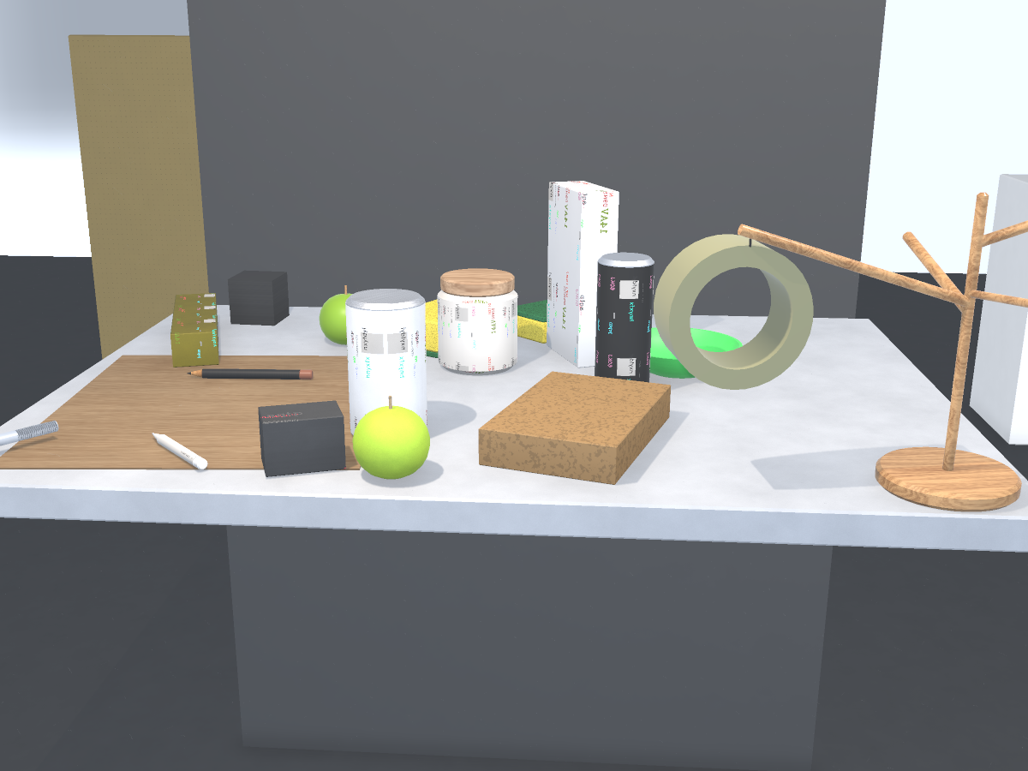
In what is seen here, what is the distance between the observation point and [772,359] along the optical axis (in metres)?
0.82

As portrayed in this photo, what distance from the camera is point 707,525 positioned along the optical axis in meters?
0.83

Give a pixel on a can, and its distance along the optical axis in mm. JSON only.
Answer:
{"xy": [385, 351], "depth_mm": 919}

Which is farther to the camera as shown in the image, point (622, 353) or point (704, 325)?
point (704, 325)

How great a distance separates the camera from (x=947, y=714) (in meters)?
1.88

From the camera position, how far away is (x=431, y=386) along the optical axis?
1.11m

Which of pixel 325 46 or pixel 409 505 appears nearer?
pixel 409 505

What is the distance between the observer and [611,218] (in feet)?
3.75

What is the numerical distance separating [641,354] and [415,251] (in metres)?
0.55

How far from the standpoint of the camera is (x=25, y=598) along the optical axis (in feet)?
7.37

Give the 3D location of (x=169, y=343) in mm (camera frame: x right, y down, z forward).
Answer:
(-387, -48, 1265)

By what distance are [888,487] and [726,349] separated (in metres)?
0.35

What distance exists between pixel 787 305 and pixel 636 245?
0.70m

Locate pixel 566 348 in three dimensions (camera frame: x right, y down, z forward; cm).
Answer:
(5.6, -4.0, 120.4)

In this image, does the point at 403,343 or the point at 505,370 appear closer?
the point at 403,343

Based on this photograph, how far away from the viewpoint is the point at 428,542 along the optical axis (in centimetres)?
165.7

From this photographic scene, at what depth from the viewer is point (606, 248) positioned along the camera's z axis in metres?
1.15

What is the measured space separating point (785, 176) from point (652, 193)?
174mm
